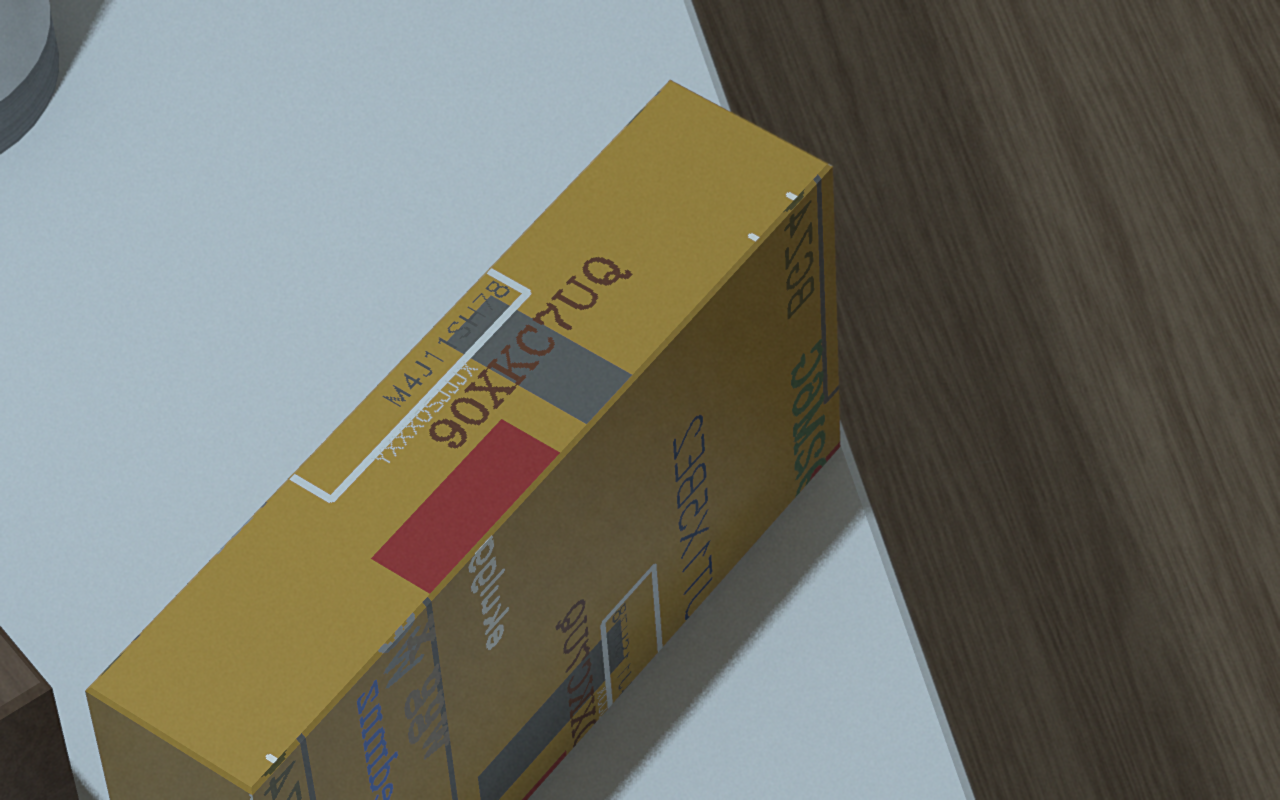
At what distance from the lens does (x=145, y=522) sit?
105.0cm

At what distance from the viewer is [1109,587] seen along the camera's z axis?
1931 millimetres

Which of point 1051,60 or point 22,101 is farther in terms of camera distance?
point 1051,60

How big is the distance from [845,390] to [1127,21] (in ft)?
0.705

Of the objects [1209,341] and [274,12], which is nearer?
[274,12]

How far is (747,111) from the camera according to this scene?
207.9 cm

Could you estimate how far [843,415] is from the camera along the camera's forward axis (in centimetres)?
198.5

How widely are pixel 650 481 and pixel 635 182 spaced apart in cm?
5.6

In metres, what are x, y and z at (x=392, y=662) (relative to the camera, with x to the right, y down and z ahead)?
(-0.043, 0.046, 0.926)

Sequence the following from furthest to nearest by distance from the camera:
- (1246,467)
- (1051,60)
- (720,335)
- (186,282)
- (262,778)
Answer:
(1051,60) → (1246,467) → (186,282) → (720,335) → (262,778)

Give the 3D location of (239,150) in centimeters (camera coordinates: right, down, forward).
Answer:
(-8.4, -5.2, 110.8)

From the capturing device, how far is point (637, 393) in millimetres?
959

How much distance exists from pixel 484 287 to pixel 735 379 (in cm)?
5.5

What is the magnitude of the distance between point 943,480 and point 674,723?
0.956 meters

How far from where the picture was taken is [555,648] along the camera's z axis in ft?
3.222

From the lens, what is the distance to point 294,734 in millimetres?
911

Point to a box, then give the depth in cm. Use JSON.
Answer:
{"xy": [513, 495], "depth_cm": 94.0}

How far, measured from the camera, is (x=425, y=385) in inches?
37.63
